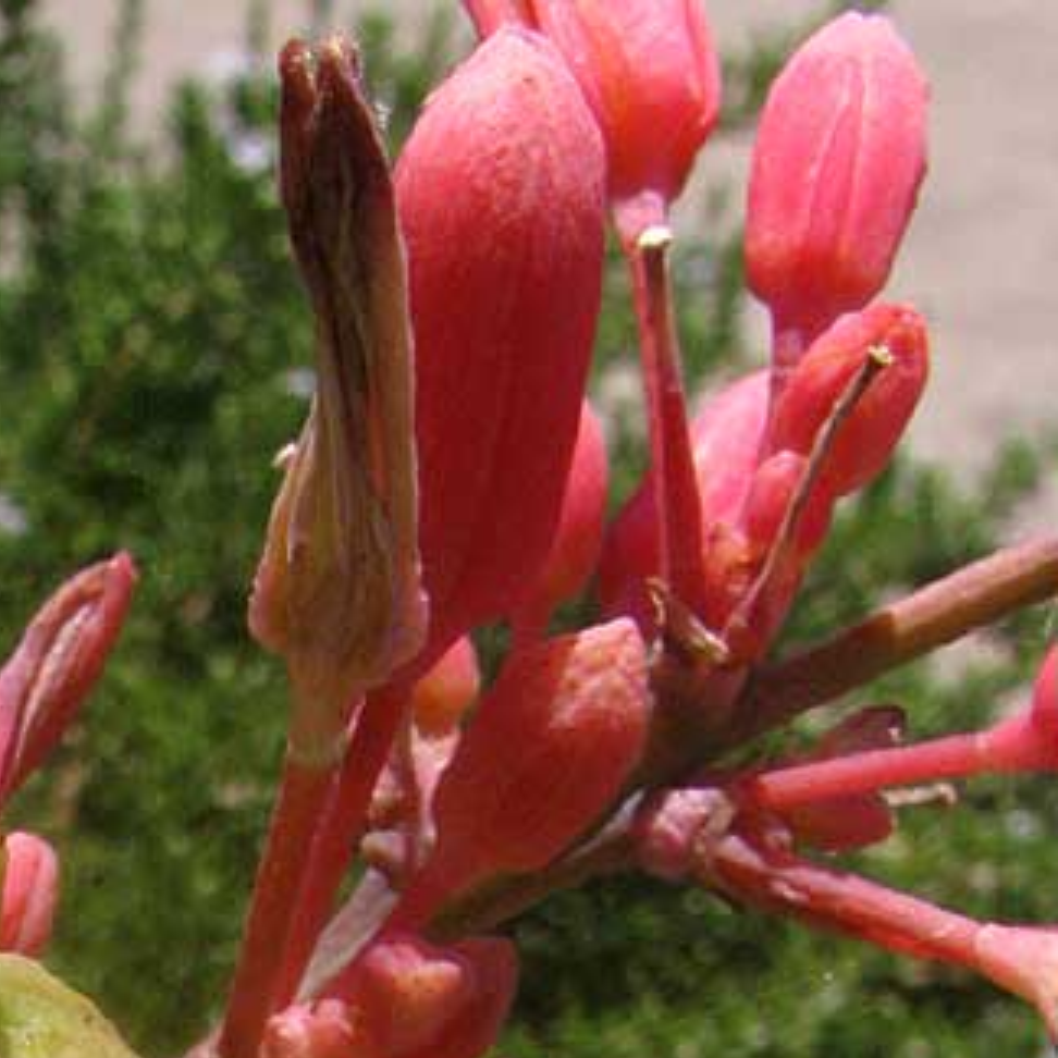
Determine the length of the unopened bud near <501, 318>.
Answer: 21 millimetres
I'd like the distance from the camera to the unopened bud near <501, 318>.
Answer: 146 millimetres
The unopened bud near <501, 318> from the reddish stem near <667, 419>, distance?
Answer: 16 millimetres
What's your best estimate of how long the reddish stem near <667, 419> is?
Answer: 16 millimetres
